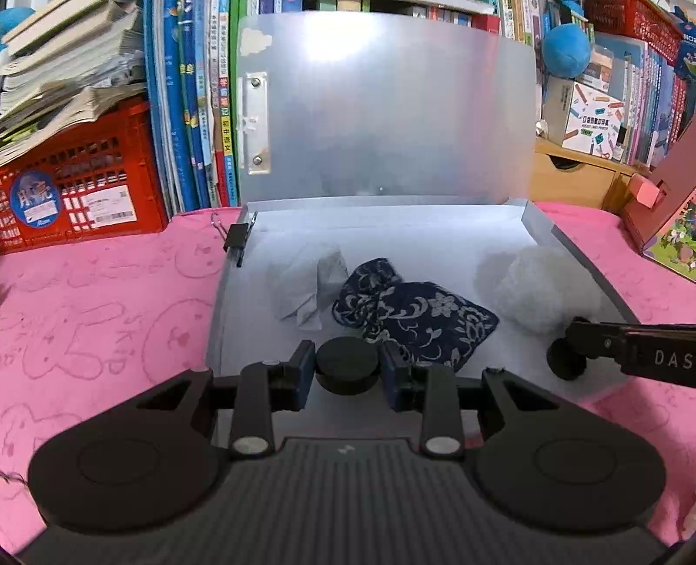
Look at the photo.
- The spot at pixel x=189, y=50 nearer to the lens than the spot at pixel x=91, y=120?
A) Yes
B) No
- B) No
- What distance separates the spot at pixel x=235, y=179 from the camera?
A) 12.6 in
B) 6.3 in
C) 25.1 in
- A) 12.6 in
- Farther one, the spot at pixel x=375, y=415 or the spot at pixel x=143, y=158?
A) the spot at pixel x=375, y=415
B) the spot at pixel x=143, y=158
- B) the spot at pixel x=143, y=158
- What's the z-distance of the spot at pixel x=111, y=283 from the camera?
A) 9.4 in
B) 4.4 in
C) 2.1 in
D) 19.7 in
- A) 9.4 in
